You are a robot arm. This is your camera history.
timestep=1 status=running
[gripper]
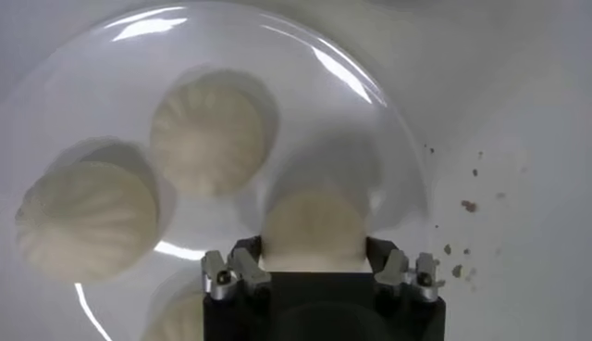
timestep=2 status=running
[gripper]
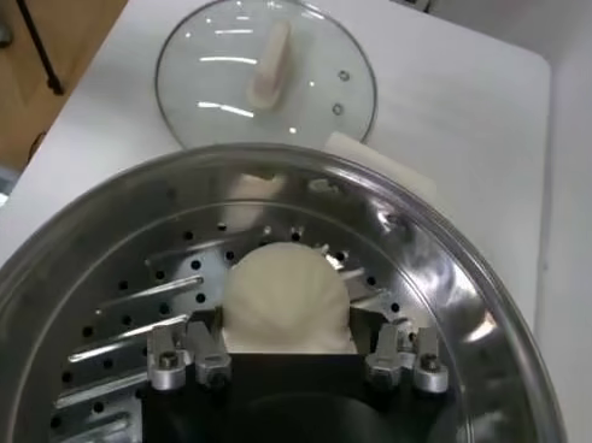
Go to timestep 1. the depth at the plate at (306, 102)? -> 9.3 inches
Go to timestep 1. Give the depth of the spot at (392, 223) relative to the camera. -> 9.6 inches
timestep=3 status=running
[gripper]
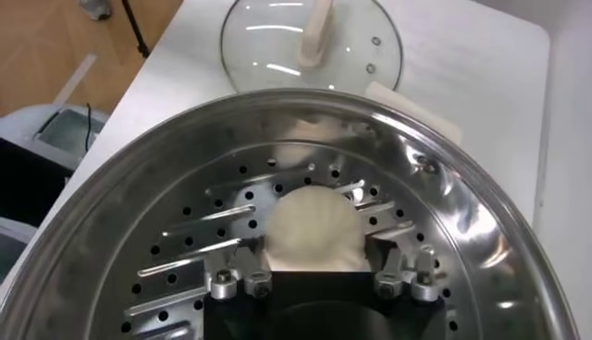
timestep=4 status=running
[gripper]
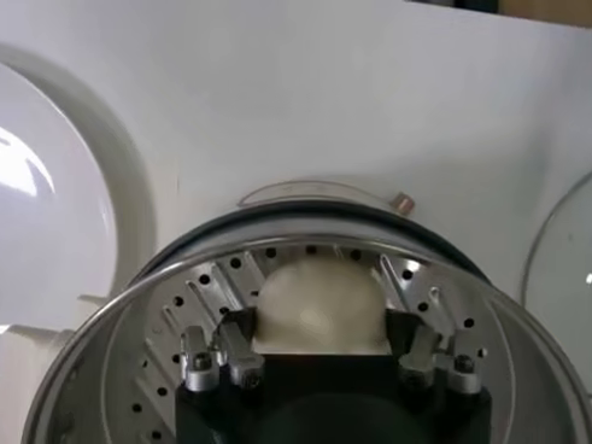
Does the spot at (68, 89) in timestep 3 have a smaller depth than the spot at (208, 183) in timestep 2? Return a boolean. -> false
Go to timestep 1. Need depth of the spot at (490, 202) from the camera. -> 10.5 inches
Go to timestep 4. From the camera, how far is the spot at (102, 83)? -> 14.2 inches
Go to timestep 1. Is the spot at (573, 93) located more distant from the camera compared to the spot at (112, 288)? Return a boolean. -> true
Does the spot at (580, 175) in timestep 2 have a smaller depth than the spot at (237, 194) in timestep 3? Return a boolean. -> false
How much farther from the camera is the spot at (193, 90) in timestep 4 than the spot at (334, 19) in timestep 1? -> 4.4 inches
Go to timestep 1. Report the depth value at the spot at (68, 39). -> 8.9 inches
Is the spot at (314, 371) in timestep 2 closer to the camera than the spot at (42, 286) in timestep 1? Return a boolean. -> true
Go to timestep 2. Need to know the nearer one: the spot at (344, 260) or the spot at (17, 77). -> the spot at (344, 260)
